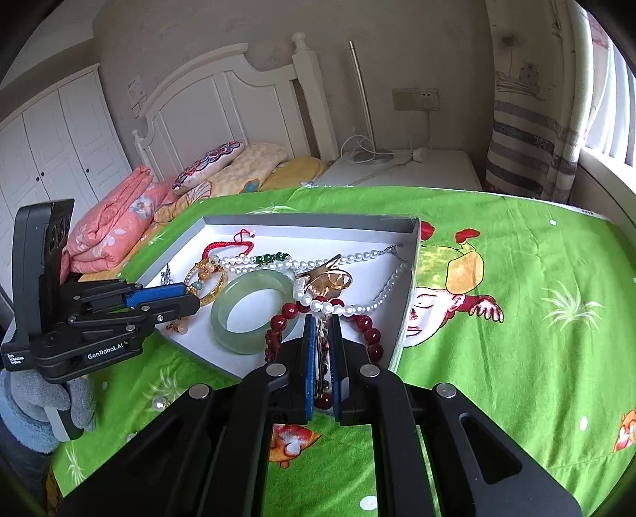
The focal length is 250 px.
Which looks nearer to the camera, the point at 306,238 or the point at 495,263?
the point at 495,263

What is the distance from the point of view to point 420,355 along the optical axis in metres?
0.143

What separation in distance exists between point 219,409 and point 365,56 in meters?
1.024

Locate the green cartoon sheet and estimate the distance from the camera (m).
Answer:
[517,318], 0.135 m

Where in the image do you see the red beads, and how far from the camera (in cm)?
(370, 330), 15.4 cm

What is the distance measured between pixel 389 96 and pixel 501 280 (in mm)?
870

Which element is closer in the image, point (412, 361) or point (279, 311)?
point (412, 361)

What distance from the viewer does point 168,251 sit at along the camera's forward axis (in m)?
0.279

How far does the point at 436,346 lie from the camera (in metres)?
0.144

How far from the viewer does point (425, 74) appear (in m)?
0.624

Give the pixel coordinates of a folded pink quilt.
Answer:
(119, 223)

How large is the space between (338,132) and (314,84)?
0.764ft

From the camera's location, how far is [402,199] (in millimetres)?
290

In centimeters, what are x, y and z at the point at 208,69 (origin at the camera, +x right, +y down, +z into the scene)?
(-54.0, -94.1, 82.2)

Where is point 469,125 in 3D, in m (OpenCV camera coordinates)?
(0.560, -0.515, 0.684)

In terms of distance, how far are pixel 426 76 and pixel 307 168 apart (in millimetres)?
593

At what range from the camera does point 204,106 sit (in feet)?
3.234

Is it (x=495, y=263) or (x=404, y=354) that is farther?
(x=495, y=263)

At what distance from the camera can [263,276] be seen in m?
0.211

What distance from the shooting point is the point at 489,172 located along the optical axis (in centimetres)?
53.6
